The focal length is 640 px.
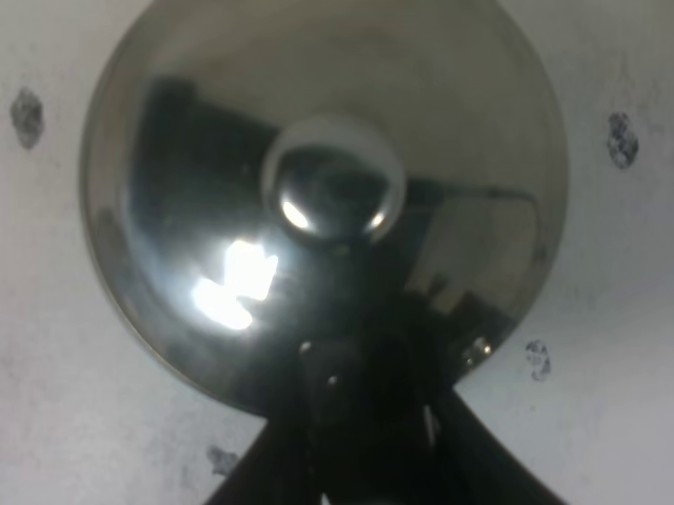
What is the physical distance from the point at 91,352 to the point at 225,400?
42 mm

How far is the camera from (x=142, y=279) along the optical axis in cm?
18.2

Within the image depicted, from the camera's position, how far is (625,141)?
0.606 ft

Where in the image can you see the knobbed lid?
[332,189]

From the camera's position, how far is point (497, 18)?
181 millimetres

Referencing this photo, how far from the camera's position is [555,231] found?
18.4 cm

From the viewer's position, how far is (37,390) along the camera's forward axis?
0.621ft

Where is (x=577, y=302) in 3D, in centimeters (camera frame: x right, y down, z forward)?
(6.9, 1.4, 18.8)

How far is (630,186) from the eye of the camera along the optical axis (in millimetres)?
186

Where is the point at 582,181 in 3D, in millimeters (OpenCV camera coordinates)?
(70, -21, 185)

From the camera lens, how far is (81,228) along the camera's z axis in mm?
186

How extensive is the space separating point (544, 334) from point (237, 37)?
0.121m

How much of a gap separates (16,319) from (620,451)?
0.180m

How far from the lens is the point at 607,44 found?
18.3 cm

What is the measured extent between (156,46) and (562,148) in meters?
0.117
